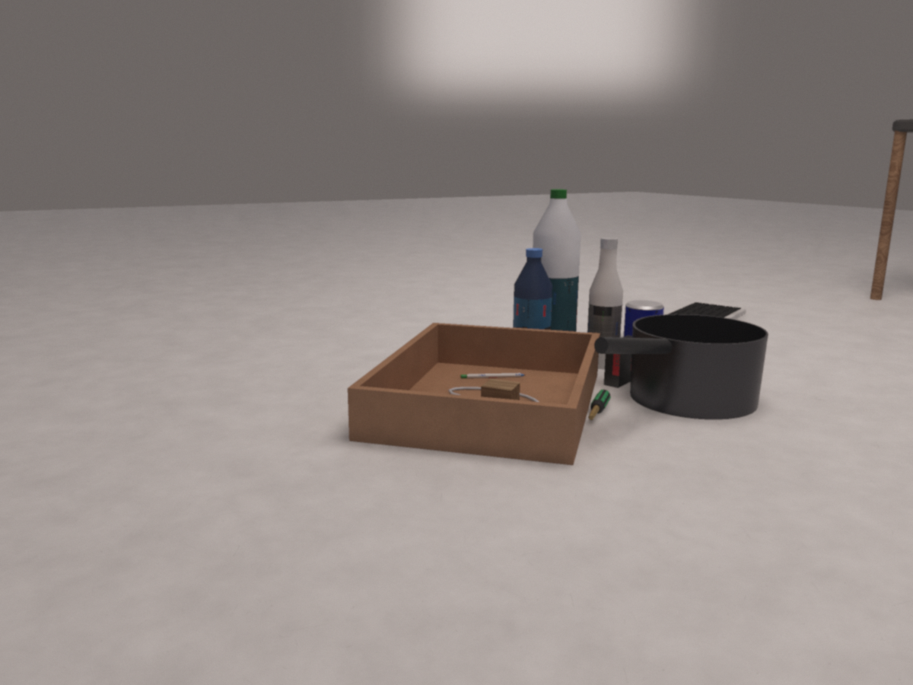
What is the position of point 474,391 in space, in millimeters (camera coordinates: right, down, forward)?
(29, 79, 1195)

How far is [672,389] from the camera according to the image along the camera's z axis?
109.1 centimetres

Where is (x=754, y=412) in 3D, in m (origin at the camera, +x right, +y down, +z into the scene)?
(0.448, 0.106, 1.113)

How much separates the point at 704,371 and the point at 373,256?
72.09 inches

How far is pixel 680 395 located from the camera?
3.563ft

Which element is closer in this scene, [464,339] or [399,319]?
[464,339]

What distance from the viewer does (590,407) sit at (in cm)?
110.4

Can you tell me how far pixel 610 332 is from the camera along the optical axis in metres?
1.314

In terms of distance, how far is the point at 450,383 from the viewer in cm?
123.7

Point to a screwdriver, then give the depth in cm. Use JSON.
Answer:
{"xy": [599, 403], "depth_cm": 109.7}

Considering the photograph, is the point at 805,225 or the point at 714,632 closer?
the point at 714,632

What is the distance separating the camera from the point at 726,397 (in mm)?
1076

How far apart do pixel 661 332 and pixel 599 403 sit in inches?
8.89

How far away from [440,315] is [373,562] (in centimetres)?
109.0

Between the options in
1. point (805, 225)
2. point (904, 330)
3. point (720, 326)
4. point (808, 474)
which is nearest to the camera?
point (808, 474)

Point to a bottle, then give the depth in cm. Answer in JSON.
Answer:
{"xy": [606, 296], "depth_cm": 129.8}

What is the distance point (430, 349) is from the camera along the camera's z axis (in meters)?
1.302

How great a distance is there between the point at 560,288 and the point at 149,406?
28.42 inches

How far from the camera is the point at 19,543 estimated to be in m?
0.734
